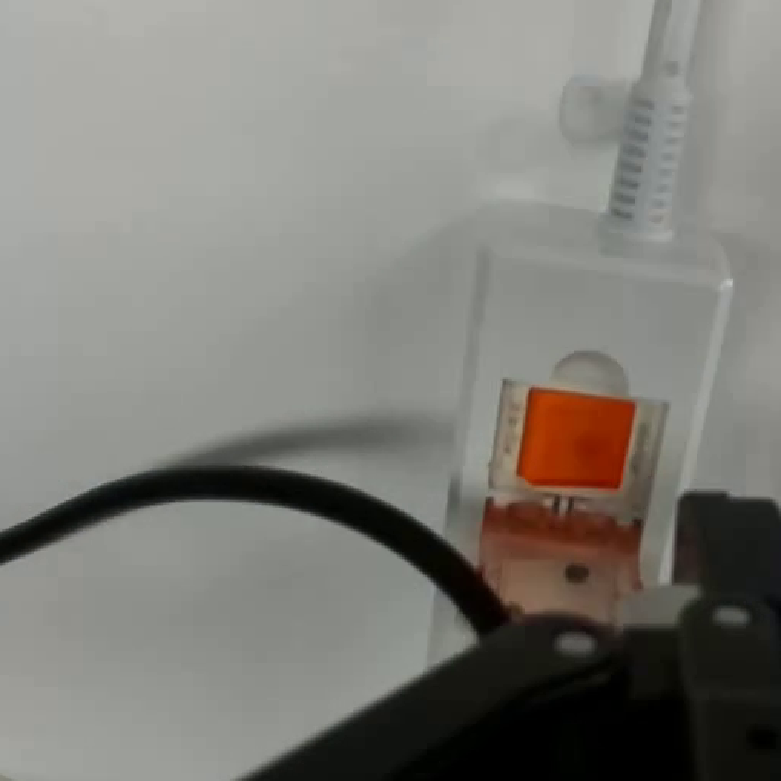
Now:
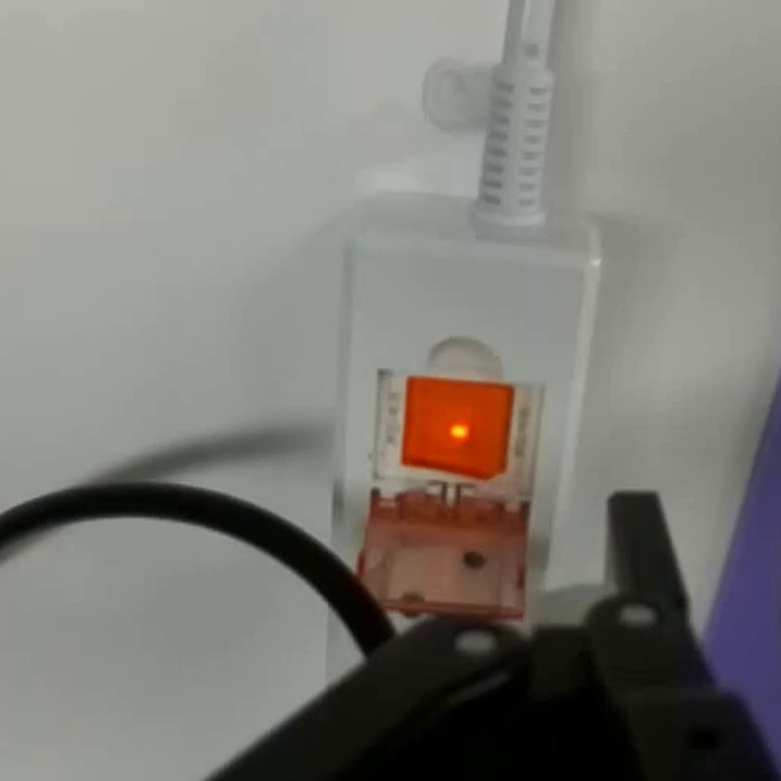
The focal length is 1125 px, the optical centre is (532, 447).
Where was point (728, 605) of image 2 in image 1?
out of view
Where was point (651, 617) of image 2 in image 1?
on the gripper
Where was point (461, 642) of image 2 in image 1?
on the gripper
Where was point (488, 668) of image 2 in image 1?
on the gripper
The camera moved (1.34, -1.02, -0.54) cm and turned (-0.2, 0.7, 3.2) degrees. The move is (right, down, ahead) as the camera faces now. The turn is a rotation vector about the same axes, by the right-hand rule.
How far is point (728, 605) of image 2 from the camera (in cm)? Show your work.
Same point in image 1: out of view, so can't triangulate
Depth by eye ≈ 28.8 cm
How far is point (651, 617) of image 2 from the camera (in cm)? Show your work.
Same point in image 1: it moves with the camera, so can't triangulate
Depth by eye ≈ 12.7 cm
